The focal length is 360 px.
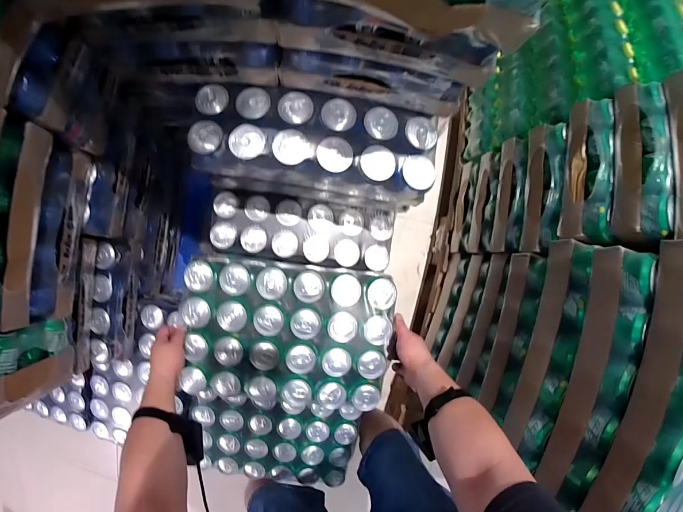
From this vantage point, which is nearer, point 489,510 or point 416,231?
point 489,510

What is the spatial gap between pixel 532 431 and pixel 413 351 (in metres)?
0.245

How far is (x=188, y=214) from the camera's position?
919mm

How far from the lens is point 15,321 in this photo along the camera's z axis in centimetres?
29.4

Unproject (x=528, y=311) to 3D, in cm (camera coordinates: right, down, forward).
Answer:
(34.1, 9.1, 57.0)

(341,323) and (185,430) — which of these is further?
(341,323)

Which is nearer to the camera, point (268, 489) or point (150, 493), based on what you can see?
point (150, 493)

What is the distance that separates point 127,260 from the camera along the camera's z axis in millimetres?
617

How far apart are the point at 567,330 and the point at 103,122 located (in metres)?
0.781

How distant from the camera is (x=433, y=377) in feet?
1.636

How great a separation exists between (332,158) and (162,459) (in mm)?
468

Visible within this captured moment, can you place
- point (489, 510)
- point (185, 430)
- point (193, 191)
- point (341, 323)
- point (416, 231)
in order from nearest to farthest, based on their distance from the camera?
point (489, 510), point (185, 430), point (341, 323), point (193, 191), point (416, 231)

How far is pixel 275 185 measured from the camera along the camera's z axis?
703mm

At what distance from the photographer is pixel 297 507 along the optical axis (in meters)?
0.576

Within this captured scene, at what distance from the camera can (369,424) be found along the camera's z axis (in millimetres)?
797

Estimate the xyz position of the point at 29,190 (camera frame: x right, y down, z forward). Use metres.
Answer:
(-0.377, -0.092, 0.306)

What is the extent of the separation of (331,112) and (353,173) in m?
0.102

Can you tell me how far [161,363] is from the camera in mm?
496

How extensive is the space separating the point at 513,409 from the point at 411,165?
0.433 meters

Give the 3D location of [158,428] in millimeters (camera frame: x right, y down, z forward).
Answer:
(-231, 225, 375)

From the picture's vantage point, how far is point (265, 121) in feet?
1.677

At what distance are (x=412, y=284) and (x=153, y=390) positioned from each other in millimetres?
898

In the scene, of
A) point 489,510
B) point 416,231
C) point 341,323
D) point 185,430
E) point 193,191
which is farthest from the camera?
point 416,231
